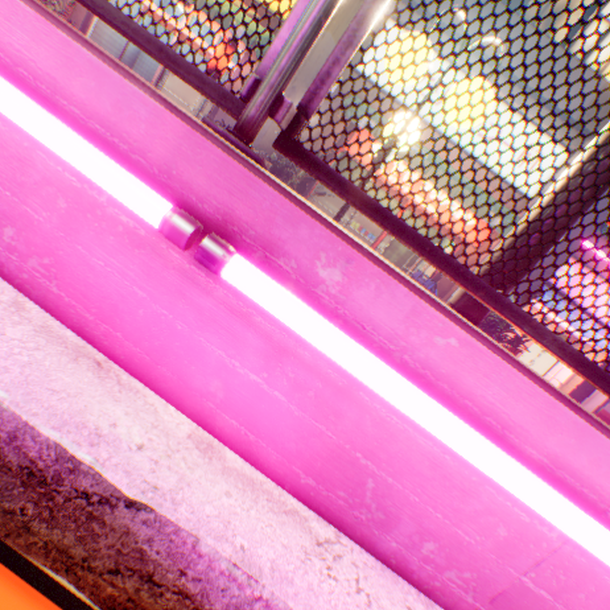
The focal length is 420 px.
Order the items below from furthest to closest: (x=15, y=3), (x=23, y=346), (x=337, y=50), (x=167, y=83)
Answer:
(x=167, y=83), (x=337, y=50), (x=15, y=3), (x=23, y=346)

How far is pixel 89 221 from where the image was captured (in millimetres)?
1384

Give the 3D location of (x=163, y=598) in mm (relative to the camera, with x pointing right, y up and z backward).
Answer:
(-369, -764, -1018)

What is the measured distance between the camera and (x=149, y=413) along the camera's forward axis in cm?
125

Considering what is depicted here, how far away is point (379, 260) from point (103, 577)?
1.19 metres

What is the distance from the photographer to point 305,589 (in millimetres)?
1079

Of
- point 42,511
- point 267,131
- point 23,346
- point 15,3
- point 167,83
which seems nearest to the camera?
point 42,511

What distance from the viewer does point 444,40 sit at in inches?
422

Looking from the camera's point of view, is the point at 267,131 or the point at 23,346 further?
the point at 267,131

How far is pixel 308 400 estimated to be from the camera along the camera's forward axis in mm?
1441

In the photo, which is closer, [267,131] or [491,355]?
[491,355]

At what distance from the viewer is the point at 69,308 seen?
1.45m

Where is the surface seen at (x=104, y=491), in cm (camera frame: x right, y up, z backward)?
(-50, -46, -97)

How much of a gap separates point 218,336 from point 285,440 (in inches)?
17.4

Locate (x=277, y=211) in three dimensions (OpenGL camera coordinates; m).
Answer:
(-0.09, 0.29, -1.33)

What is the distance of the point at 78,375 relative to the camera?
1.18m

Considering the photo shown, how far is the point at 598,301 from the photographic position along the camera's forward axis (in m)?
13.7

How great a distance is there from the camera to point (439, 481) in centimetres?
146

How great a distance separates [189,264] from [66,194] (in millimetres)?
484

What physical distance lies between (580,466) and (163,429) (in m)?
1.31

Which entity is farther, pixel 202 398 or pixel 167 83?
pixel 167 83

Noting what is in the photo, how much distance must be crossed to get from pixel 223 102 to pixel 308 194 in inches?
412

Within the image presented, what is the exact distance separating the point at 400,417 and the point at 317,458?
12.8 inches
